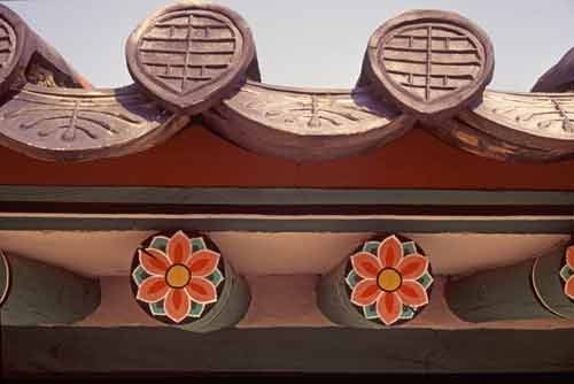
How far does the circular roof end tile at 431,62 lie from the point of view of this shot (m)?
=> The circular roof end tile at 431,62 appears at a camera distance of 1.073 m.
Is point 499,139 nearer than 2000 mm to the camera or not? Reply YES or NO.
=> YES.
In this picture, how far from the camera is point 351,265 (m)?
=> The camera sees point 351,265 at a depth of 1.252 m.
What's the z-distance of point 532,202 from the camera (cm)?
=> In camera coordinates, point 532,202 has a depth of 124.1 cm.
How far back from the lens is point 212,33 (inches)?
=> In this image, the depth of point 212,33 is roughly 42.4 in.
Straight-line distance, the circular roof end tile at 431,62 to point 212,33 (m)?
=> Between the circular roof end tile at 431,62 and point 212,33, the distance is 0.261 m.
